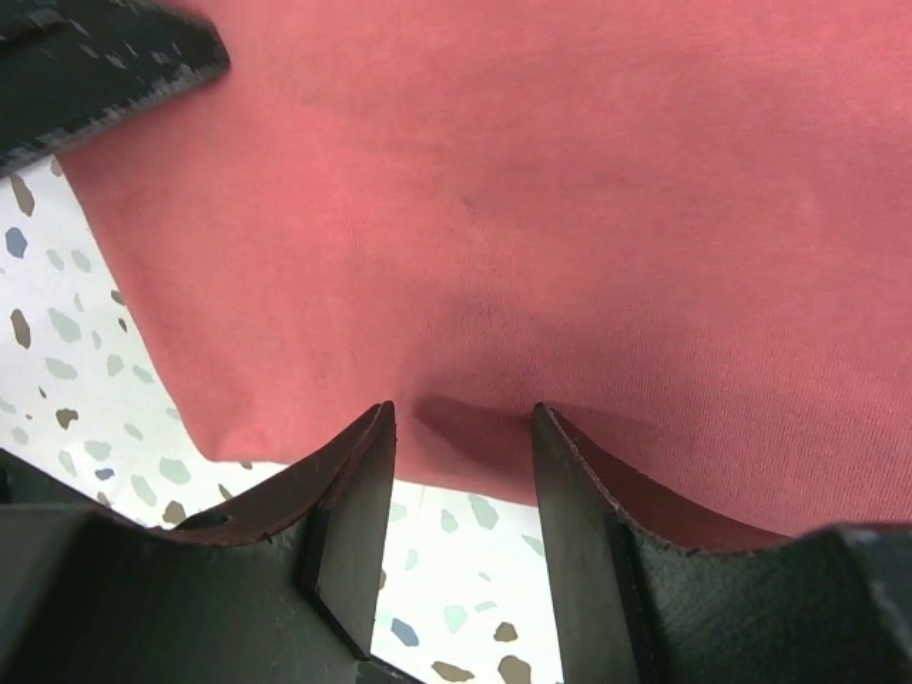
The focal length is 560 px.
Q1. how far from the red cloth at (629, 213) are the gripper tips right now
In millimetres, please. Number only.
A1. 66

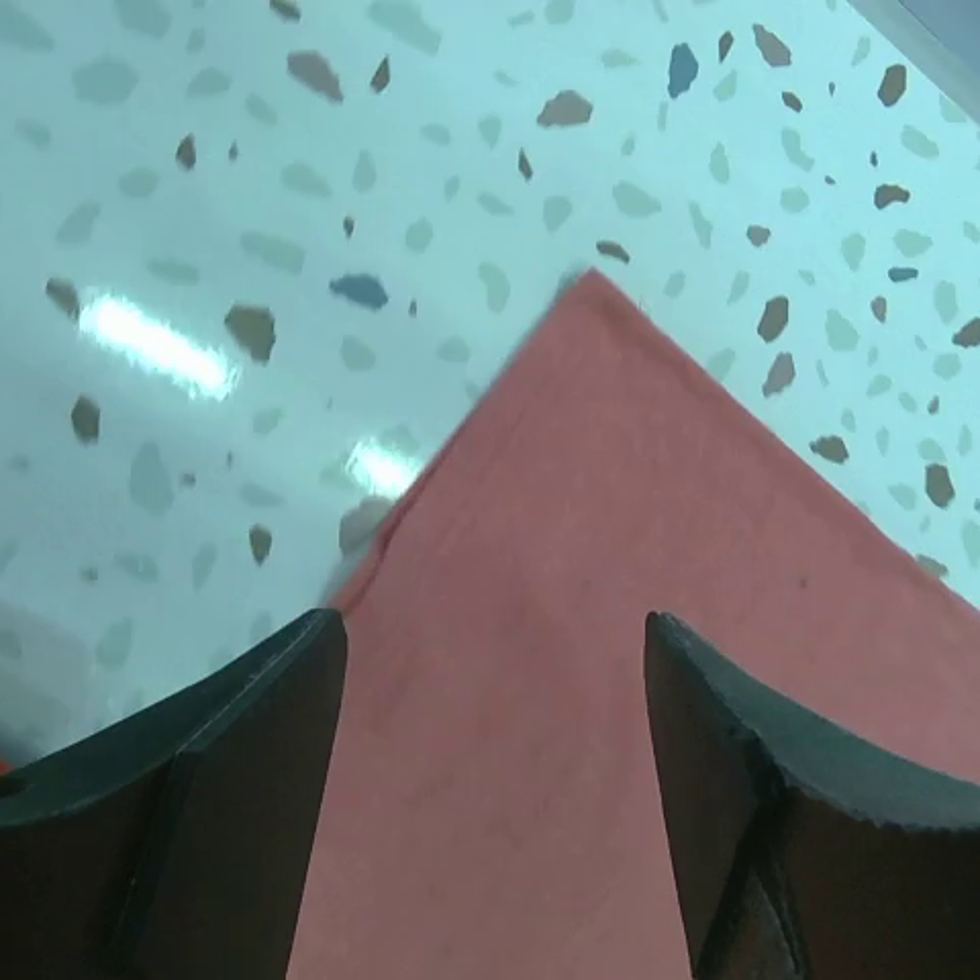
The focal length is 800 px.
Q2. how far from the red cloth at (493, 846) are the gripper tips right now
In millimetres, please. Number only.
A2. 179

